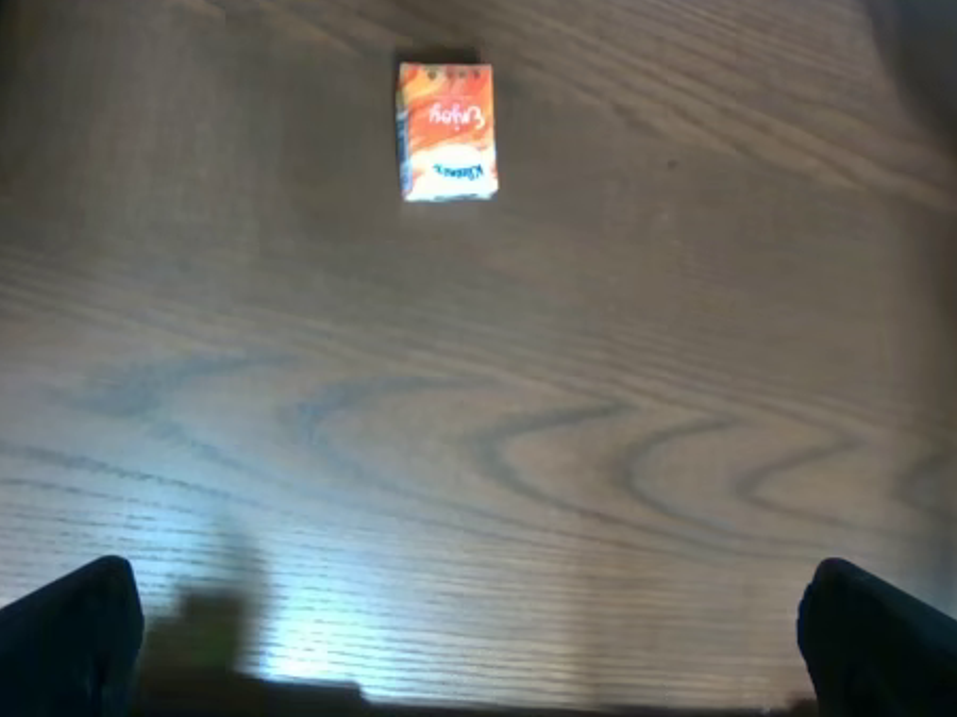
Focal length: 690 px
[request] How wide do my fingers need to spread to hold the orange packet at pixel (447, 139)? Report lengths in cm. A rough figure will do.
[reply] That'd be about 5cm.
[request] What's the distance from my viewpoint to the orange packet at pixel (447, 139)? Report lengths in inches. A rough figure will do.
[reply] Looks like 15in.
